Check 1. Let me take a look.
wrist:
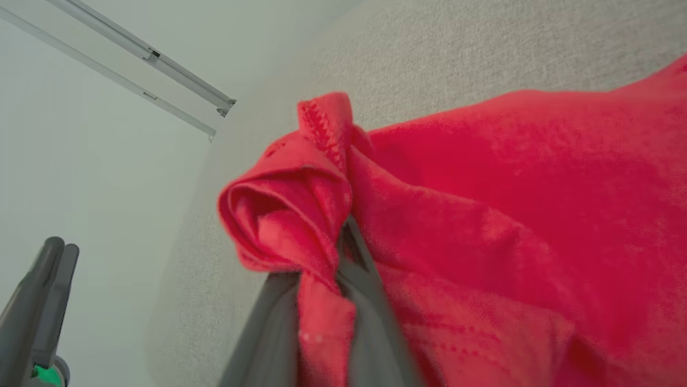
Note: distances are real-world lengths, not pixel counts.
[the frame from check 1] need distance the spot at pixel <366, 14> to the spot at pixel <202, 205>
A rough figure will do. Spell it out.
thirty-three centimetres
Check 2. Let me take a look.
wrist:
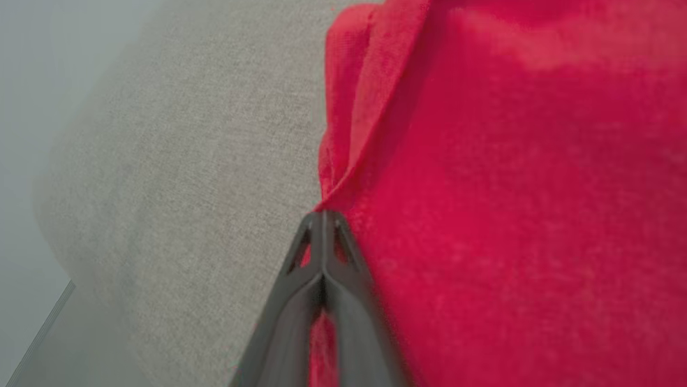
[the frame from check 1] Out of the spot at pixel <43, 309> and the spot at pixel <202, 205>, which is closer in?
the spot at pixel <43, 309>
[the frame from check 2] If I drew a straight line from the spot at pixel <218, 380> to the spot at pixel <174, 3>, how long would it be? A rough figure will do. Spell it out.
thirty-seven centimetres
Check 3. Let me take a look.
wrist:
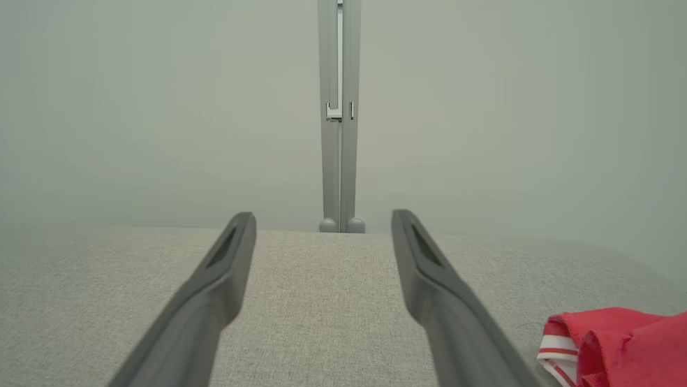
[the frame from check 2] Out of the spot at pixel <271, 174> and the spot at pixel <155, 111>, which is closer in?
the spot at pixel <271, 174>
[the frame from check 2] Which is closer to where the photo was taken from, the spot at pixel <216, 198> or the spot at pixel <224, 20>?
the spot at pixel <216, 198>
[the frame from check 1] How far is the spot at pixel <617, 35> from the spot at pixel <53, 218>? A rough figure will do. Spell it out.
ninety-six centimetres
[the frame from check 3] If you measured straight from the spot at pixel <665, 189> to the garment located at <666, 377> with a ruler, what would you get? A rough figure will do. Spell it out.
seventy-five centimetres
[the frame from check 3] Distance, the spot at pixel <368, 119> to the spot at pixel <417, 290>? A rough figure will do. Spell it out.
sixty-six centimetres
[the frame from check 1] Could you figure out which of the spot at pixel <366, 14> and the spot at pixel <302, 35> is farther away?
the spot at pixel <302, 35>
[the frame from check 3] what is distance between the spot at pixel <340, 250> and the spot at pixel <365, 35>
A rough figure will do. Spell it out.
forty-three centimetres
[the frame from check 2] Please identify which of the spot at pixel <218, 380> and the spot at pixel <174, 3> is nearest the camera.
the spot at pixel <218, 380>
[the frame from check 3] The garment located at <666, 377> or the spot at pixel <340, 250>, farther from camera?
the spot at pixel <340, 250>
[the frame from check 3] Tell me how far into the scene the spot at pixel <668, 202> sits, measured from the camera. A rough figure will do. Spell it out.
seventy-eight centimetres
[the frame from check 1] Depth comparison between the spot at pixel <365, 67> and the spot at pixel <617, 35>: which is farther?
the spot at pixel <365, 67>
